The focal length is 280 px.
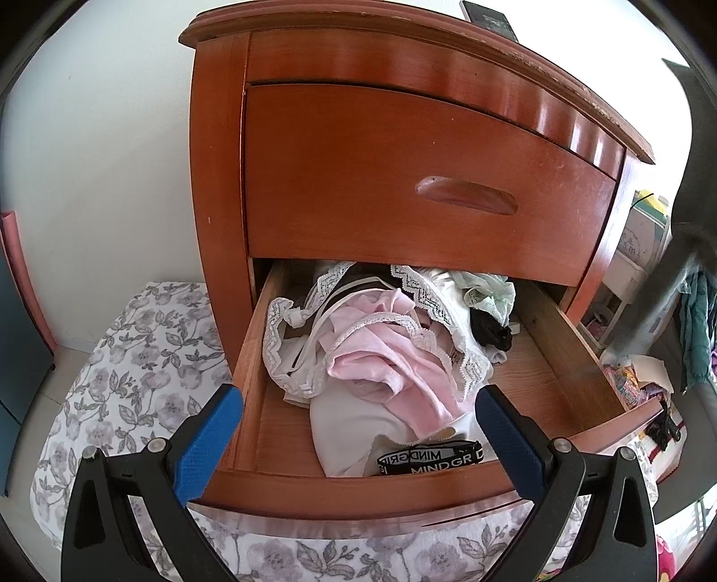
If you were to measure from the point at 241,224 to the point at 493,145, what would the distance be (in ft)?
0.73

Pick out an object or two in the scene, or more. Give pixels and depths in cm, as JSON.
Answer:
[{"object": "red-brown wooden nightstand", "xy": [403, 178], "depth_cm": 20.0}, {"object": "black waistband", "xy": [430, 457], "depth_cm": 15.8}, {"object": "cream garment", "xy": [354, 430], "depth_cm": 18.8}, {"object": "floral cloth", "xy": [148, 340], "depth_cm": 47.2}]

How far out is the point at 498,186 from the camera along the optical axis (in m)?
0.20

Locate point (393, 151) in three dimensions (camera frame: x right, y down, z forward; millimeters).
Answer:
(27, -119, 186)

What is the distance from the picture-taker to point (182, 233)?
1.926 feet

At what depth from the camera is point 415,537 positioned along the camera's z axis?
26.3 cm

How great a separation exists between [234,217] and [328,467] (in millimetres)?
213

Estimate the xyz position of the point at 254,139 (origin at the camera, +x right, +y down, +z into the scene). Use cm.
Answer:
(-7.8, -12.8, 17.1)

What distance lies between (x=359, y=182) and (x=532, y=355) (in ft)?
1.01

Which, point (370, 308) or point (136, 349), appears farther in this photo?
point (136, 349)

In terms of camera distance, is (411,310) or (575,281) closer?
(411,310)

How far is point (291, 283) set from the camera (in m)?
0.31

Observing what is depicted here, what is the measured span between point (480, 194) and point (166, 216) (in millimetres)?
699

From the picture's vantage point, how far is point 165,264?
2.071ft

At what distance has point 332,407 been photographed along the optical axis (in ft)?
0.65

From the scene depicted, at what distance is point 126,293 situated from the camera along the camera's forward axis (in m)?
0.67

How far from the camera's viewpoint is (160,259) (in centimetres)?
62.0
